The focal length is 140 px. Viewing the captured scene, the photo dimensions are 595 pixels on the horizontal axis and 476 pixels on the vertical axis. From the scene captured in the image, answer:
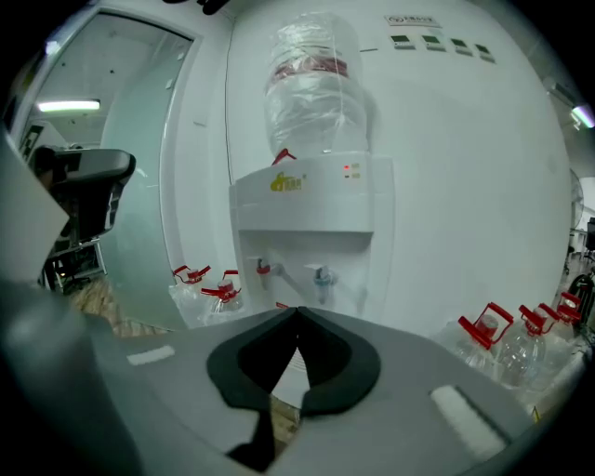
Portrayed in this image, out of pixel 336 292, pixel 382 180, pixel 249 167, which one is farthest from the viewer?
pixel 249 167

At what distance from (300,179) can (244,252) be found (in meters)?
0.190

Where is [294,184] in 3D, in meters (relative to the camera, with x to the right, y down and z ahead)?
(-0.006, -0.076, 0.201)

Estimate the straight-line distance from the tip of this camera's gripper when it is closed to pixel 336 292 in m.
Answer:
0.153

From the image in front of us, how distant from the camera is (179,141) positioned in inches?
22.95

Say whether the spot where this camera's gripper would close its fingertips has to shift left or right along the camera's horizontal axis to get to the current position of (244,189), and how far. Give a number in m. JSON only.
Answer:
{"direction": "left", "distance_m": 0.093}

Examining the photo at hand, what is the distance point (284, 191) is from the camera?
8.24 inches

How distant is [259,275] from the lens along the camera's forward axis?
28.4 centimetres

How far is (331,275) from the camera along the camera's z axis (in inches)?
9.05

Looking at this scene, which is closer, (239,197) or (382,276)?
(382,276)

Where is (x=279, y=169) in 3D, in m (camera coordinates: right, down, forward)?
(-0.030, -0.105, 0.208)

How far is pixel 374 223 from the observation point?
16.8 centimetres

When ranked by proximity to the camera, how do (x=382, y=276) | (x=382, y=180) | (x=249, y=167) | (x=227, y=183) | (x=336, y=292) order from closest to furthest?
(x=382, y=180)
(x=382, y=276)
(x=336, y=292)
(x=249, y=167)
(x=227, y=183)

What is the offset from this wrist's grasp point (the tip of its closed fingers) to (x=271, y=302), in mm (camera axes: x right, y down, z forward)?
(-55, 104, 202)

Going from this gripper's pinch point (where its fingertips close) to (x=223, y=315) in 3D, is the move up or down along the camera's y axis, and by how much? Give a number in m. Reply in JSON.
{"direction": "down", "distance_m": 0.235}

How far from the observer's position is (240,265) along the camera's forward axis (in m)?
0.299

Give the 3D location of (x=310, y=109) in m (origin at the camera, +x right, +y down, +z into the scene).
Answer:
(0.025, -0.251, 0.221)

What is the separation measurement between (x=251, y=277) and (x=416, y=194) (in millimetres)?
497

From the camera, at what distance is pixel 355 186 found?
166 mm

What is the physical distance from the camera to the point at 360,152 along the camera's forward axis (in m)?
0.156

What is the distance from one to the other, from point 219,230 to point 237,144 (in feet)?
1.604

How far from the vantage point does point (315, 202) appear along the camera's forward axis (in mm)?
191

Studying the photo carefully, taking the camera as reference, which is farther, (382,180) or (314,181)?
(314,181)

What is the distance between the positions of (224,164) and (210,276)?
0.676 meters

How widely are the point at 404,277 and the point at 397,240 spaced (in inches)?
4.65

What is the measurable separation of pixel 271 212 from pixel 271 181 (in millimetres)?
50

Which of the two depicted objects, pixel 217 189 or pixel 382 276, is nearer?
pixel 382 276
